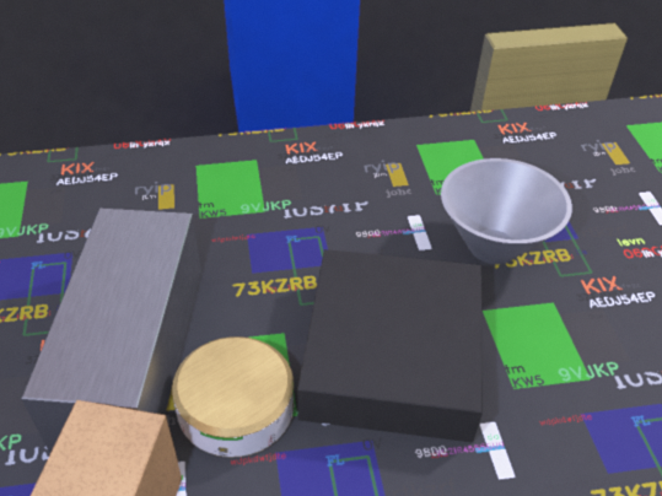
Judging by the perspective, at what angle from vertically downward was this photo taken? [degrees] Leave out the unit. 45
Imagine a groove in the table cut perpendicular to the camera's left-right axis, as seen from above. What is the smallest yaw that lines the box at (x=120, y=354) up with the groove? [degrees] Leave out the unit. 3
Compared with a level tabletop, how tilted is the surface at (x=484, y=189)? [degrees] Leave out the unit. 60
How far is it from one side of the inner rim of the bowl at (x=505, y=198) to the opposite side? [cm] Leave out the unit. 10
